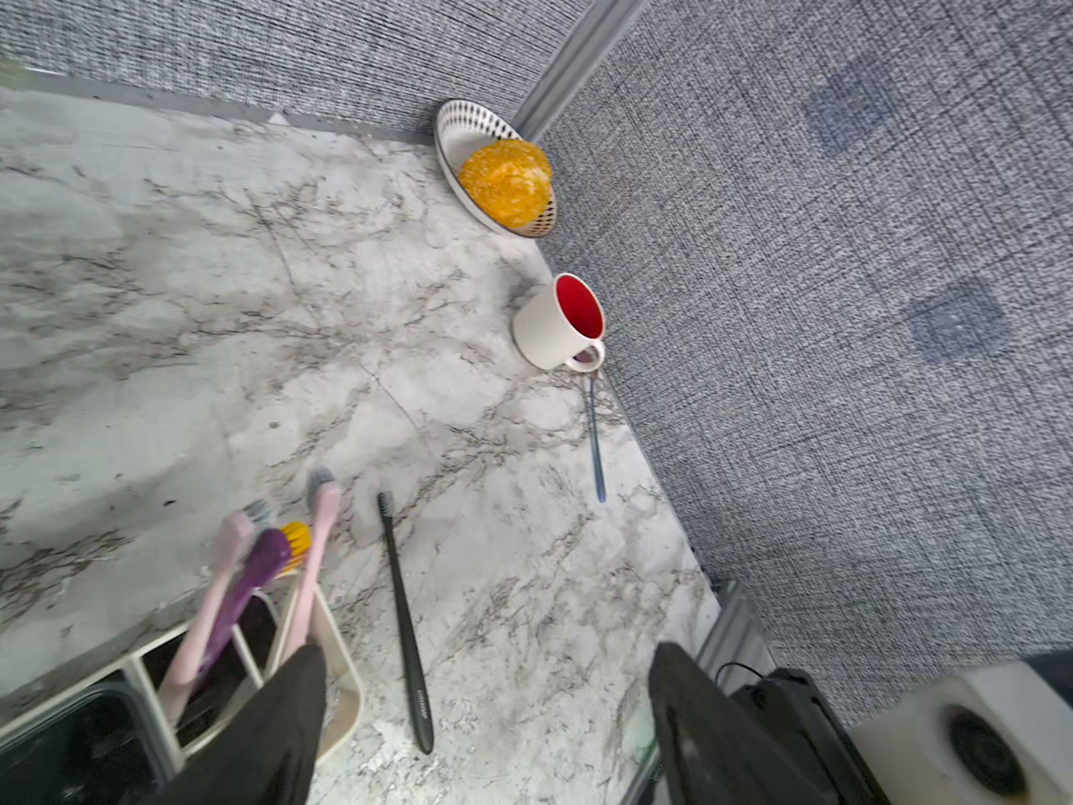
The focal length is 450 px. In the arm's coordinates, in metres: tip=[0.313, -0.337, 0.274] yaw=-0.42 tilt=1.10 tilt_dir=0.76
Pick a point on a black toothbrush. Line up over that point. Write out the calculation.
Black toothbrush: pixel (405, 626)
Spot straight below the gripper: (230, 670)
Error right in the picture ≈ 0.116 m
Error up in the picture ≈ 0.028 m
Picture right, in the arm's axes = (cos(yaw), sin(yaw)) = (cos(-0.42), sin(-0.42)) = (0.913, -0.408)
Picture up, in the arm's axes = (-sin(yaw), cos(yaw)) = (0.408, 0.913)
Move = error right × picture right + error up × picture up = 0.116 × (0.913, -0.408) + 0.028 × (0.408, 0.913) = (0.117, -0.022) m
New position = tip + move = (0.313, -0.337) + (0.117, -0.022) = (0.430, -0.359) m
Length of the move = √(0.117² + (-0.022)²) = 0.119 m
Lined up already (within 0.02 m)? 0.119 ≥ 0.02, so no
